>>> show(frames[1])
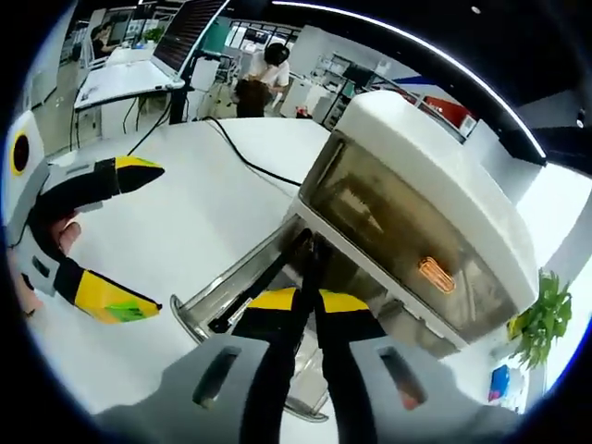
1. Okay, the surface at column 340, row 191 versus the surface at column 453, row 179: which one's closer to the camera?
the surface at column 453, row 179
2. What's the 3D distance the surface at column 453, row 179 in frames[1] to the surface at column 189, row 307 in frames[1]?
18.7cm
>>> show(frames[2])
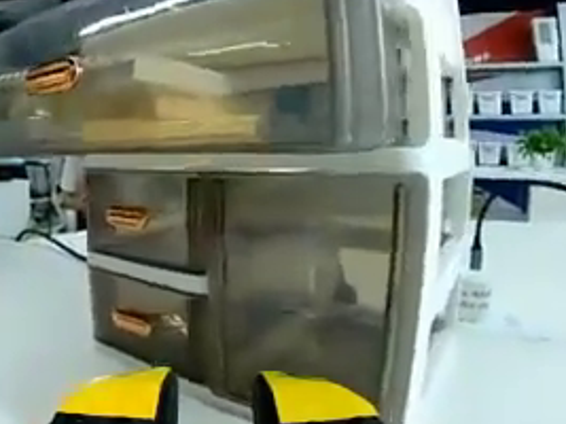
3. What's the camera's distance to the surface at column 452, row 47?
26.8cm
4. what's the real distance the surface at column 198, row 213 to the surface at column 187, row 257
2.7cm
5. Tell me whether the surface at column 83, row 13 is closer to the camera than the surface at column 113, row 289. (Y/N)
Y
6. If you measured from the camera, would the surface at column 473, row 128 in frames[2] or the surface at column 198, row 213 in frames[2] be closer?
the surface at column 198, row 213 in frames[2]
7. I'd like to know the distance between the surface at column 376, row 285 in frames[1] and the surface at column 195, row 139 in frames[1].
45.8cm
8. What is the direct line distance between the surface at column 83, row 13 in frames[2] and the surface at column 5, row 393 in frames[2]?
22.8cm
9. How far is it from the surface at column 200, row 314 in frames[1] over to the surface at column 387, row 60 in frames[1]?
566.9cm
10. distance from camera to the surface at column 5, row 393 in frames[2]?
22.1cm
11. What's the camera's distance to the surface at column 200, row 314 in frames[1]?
11.3cm
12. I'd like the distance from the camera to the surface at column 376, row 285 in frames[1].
13.7cm
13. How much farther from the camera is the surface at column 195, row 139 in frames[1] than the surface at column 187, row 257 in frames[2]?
14.6cm
